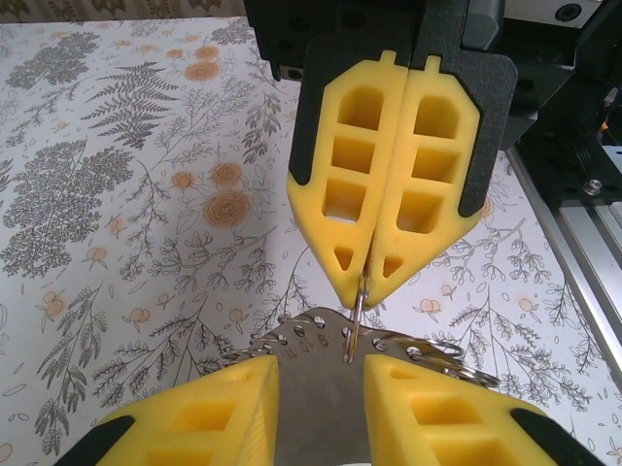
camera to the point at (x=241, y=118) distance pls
It's 0.388 m away.

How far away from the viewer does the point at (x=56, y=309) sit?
0.266 m or so.

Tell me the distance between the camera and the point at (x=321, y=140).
Around 0.097 m.

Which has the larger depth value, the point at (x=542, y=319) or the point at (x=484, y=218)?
The point at (x=484, y=218), it's more distant.

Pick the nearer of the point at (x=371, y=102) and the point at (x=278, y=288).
Should be the point at (x=371, y=102).

